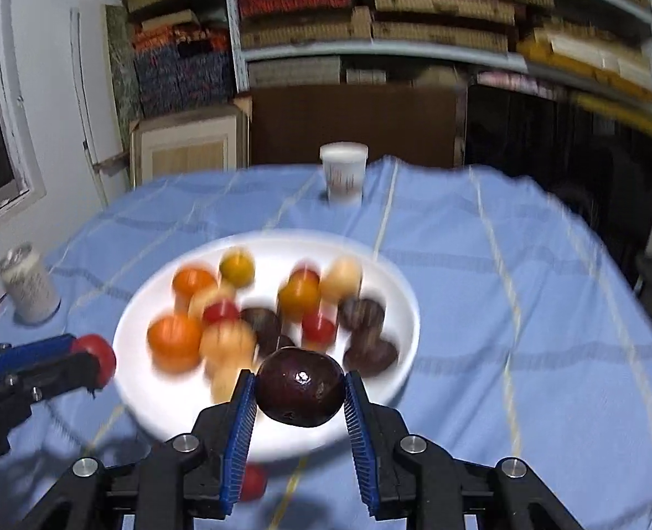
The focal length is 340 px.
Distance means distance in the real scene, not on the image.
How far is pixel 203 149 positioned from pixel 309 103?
492mm

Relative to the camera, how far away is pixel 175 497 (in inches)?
2.17

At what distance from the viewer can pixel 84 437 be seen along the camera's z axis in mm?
195

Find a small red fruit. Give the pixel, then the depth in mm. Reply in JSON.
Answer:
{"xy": [254, 481], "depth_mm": 167}

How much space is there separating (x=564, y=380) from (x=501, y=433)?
0.09 m

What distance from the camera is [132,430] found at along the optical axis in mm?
209

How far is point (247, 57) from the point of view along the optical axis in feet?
4.00

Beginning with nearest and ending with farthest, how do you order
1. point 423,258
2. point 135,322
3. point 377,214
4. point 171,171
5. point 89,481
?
point 89,481 → point 135,322 → point 423,258 → point 377,214 → point 171,171

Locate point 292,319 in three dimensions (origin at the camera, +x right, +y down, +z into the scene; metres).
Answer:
(-0.029, 0.047, 0.289)

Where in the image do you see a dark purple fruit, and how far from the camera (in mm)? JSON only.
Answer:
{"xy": [301, 387], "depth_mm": 111}

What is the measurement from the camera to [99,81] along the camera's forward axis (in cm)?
116.7

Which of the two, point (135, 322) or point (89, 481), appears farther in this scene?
point (135, 322)

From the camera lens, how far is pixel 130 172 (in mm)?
1439

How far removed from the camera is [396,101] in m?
1.19

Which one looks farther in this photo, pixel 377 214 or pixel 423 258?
pixel 377 214

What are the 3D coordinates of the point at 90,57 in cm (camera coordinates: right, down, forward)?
(-103.9, -99.1, 106.4)

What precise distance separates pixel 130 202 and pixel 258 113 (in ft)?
2.89

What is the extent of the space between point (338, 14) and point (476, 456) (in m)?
1.39

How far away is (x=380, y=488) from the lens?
0.06 m
